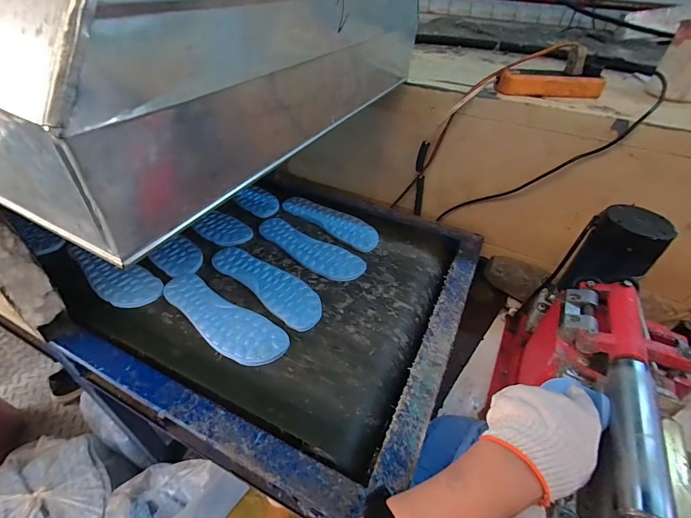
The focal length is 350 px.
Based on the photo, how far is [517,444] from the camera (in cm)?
27.8

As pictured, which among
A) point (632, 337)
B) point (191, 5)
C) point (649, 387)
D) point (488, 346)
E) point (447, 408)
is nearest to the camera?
point (191, 5)

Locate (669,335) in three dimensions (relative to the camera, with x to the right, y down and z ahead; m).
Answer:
(0.424, 0.100, 0.453)

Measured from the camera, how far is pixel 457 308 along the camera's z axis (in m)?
0.598

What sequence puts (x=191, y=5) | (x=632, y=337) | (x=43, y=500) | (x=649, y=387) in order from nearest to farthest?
(x=191, y=5) → (x=649, y=387) → (x=632, y=337) → (x=43, y=500)

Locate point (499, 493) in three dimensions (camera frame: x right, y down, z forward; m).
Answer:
(0.115, 0.175, 0.258)

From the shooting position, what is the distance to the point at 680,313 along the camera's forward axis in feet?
1.994

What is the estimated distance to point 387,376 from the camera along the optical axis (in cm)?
51.1

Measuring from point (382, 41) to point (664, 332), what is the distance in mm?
538

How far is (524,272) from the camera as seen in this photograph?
28.43 inches

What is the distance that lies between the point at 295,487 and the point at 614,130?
2.265ft

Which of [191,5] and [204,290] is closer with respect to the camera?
[191,5]

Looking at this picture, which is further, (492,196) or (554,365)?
(492,196)

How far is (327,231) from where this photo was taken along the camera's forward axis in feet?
2.440

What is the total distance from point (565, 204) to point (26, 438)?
5.317ft

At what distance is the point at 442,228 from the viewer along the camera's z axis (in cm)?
77.1

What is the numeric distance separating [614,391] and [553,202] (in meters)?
0.427

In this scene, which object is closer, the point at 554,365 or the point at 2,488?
the point at 554,365

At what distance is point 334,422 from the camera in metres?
0.453

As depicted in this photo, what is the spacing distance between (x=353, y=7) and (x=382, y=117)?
1.207 feet

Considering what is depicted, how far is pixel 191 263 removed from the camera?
0.651m

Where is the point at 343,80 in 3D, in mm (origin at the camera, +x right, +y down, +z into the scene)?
(-3, -210, 407)

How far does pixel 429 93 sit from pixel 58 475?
1188mm
